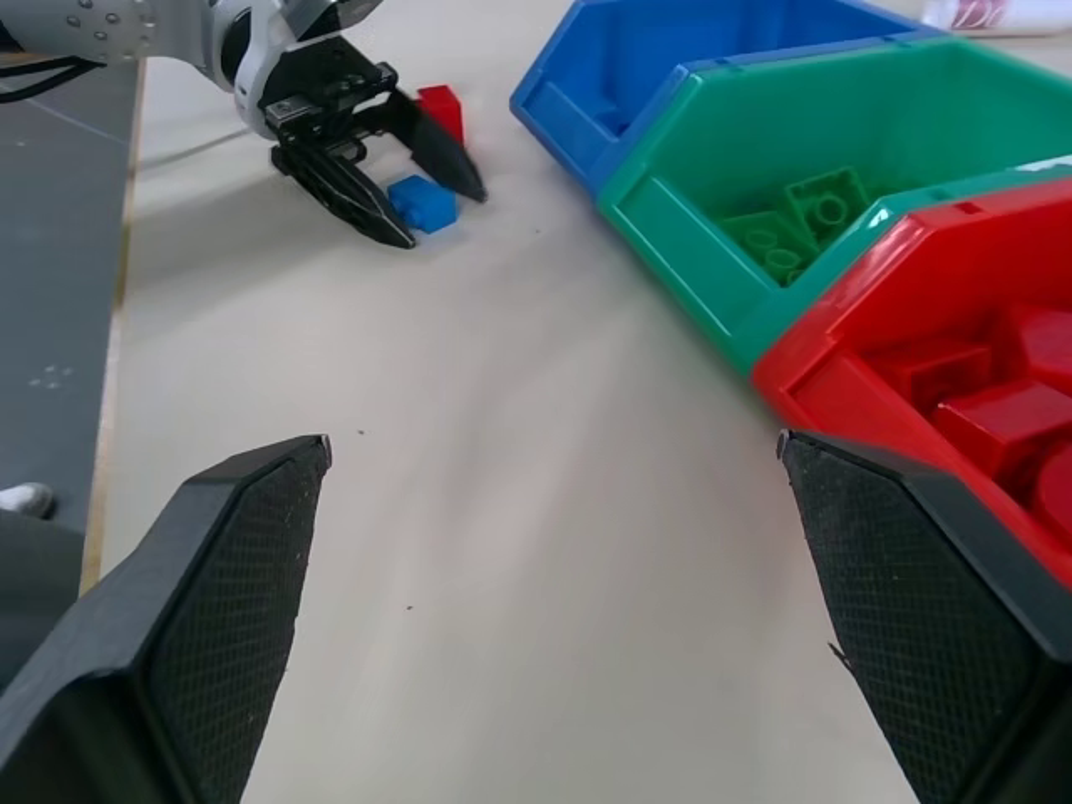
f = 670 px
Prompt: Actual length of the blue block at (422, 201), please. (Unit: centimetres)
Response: 3.6

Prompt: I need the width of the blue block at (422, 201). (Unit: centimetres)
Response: 2.5

